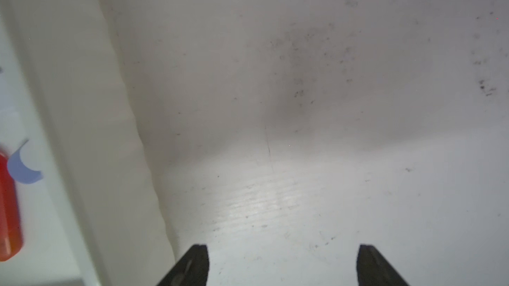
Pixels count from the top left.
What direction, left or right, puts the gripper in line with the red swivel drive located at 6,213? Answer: left
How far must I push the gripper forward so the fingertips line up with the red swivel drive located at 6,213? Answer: around 40 mm
